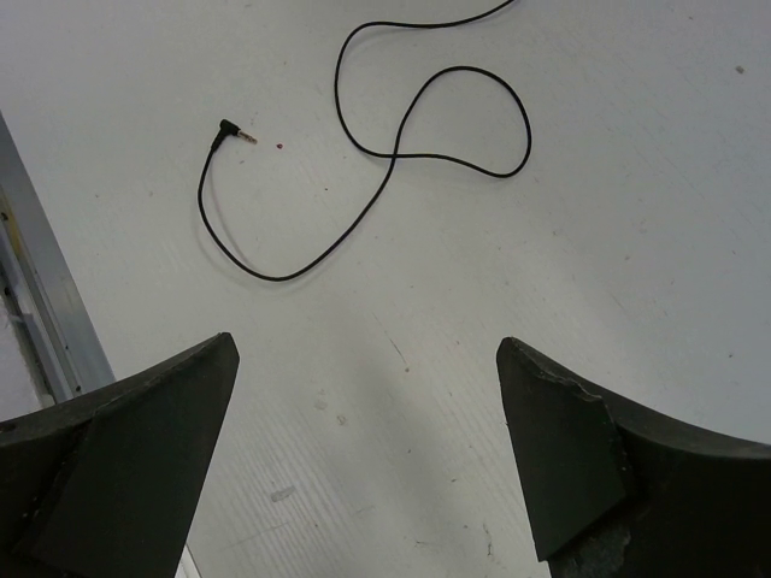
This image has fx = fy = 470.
axial distance tip to the metal rail at (36, 289) (cm): 11.1
axial distance tip to the plug at (229, 133) (cm): 21.8
left or right the plug at (229, 133): left
the metal rail at (36, 289) lateral offset (cm; use signs: + is right): -22.0
